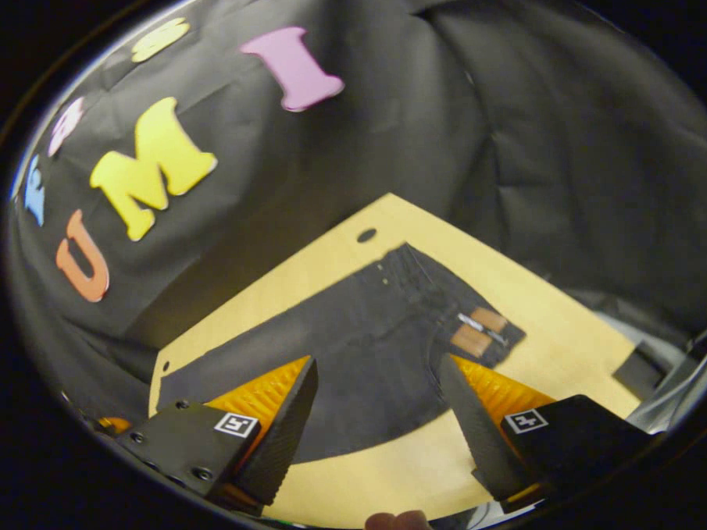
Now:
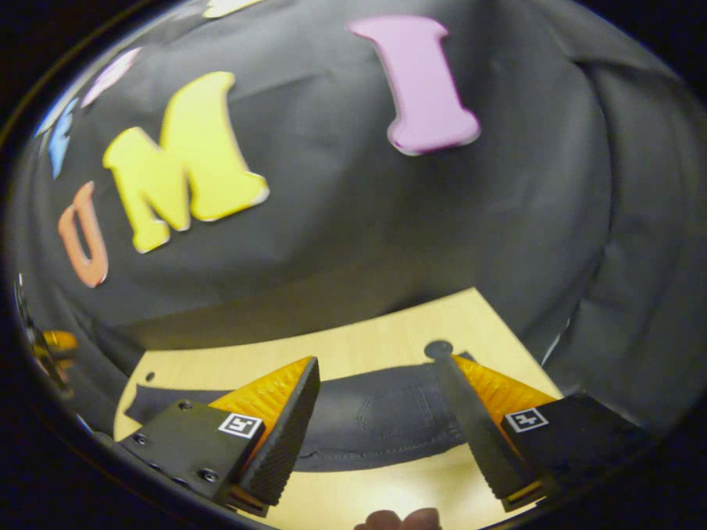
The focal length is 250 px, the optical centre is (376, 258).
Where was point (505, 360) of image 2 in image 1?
[418, 227]
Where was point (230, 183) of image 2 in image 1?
[191, 164]
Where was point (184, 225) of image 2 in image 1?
[165, 204]
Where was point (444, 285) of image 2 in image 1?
[362, 192]
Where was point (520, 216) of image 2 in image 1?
[397, 131]
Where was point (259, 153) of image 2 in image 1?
[205, 140]
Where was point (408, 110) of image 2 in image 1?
[289, 87]
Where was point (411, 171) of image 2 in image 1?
[303, 121]
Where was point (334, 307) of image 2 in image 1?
[287, 234]
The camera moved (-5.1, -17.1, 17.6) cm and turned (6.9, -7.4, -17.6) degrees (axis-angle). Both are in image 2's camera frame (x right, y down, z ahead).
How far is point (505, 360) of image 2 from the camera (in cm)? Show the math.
In image 1: (418, 227)
Lens distortion: too large to triangulate
Depth ≈ 35.9 cm
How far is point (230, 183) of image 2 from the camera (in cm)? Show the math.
In image 1: (191, 164)
Lens distortion: too large to triangulate
Depth ≈ 33.9 cm
